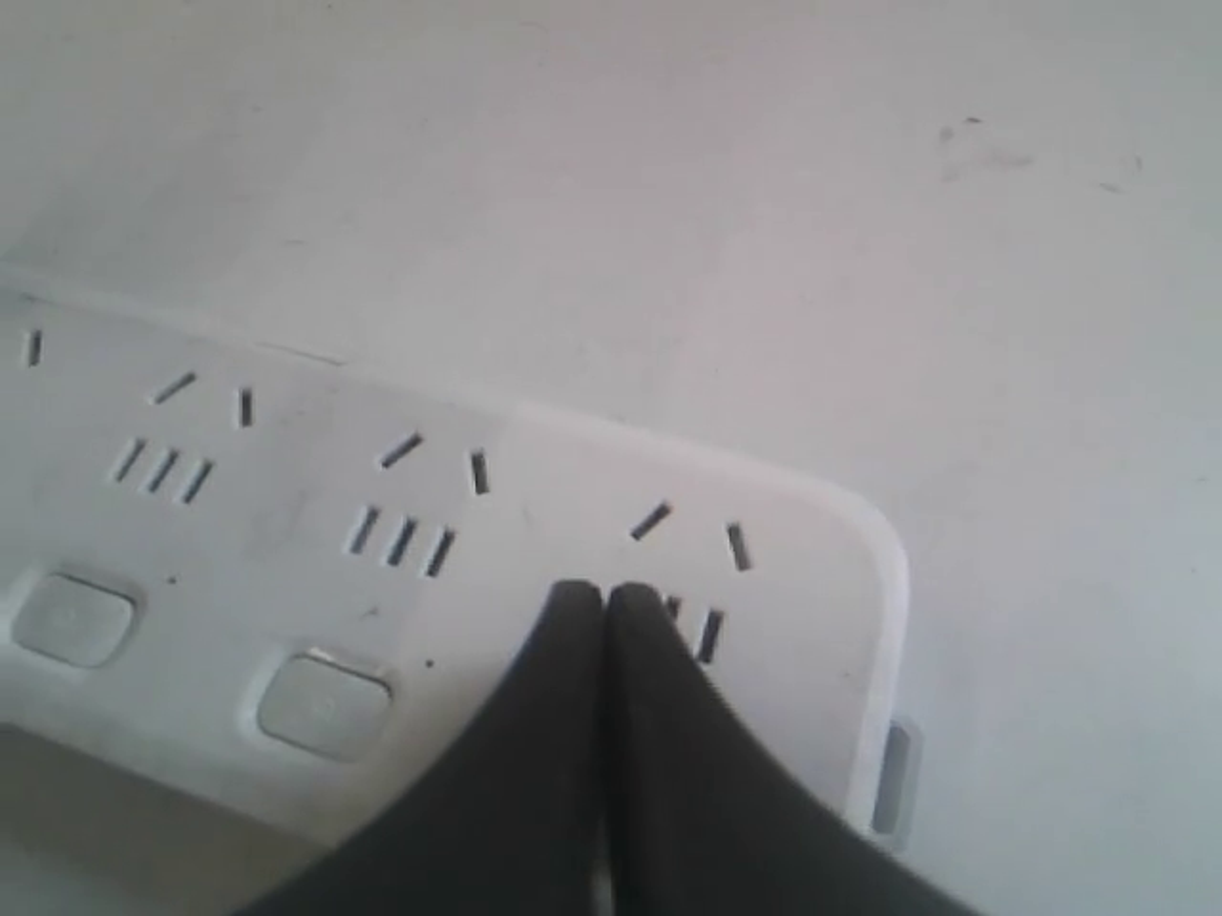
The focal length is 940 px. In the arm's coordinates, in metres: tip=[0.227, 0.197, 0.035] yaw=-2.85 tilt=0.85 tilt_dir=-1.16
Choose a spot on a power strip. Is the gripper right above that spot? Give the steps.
Power strip: at (277, 563)
Going straight down, the gripper lands at: (623, 705)
Error right in the image ≈ -0.047 m
Error up in the image ≈ 0.015 m
Image right, in the arm's axes = (cos(yaw), sin(yaw)) = (cos(-2.85), sin(-2.85)) = (-0.958, -0.287)
Image up, in the arm's axes = (-sin(yaw), cos(yaw)) = (0.287, -0.958)
Move = error right × image right + error up × image up = -0.047 × (-0.958, -0.287) + 0.015 × (0.287, -0.958) = (0.049, -0.001) m
Target = tip + move = (0.227, 0.197) + (0.049, -0.001) = (0.276, 0.196) m
Length of the move = √(0.049² + (-0.001)²) = 0.049 m
Lined up (within 0.02 m)? 0.049 ≥ 0.02, so no
